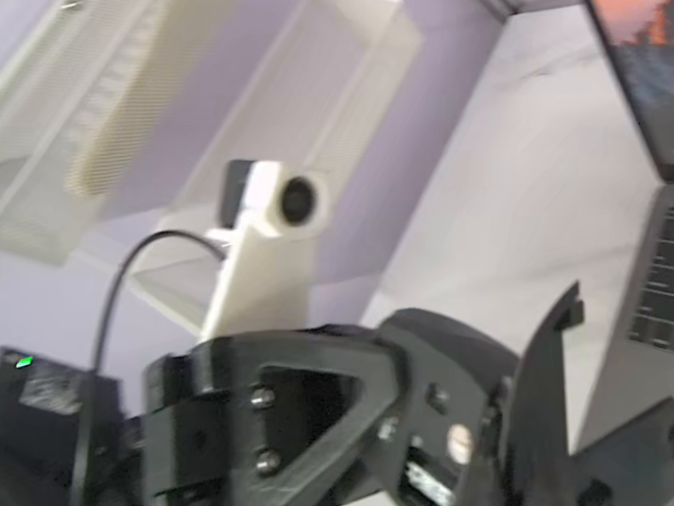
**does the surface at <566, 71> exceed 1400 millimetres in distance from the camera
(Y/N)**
N

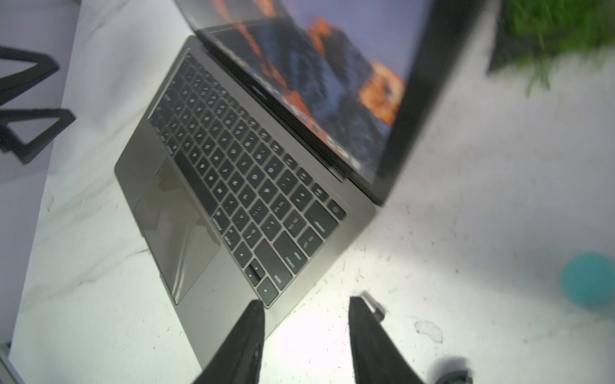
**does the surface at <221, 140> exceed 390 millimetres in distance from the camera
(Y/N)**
N

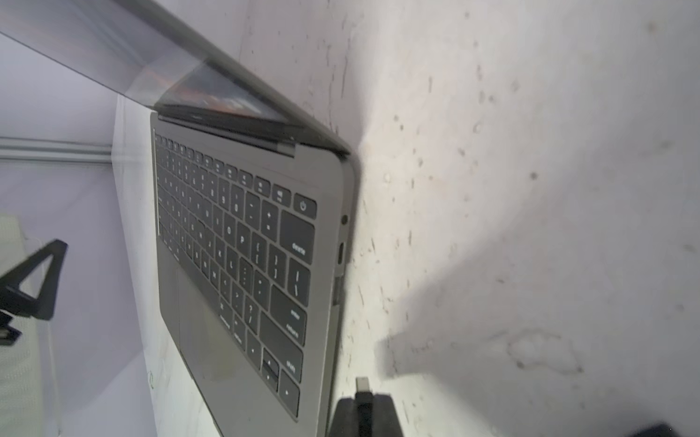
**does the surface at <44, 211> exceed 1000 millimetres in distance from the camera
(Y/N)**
N

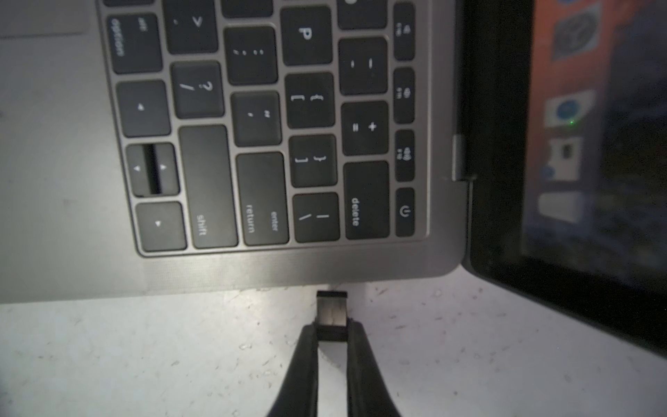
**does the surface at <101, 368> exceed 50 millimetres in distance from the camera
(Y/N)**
Y

